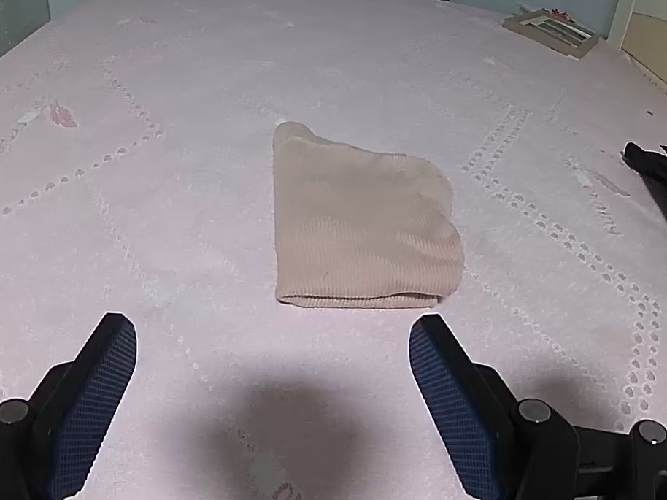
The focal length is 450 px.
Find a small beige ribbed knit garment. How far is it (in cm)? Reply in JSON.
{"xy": [366, 235], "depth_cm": 45.5}
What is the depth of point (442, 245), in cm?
44.2
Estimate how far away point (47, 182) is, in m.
0.58
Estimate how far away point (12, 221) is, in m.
0.51
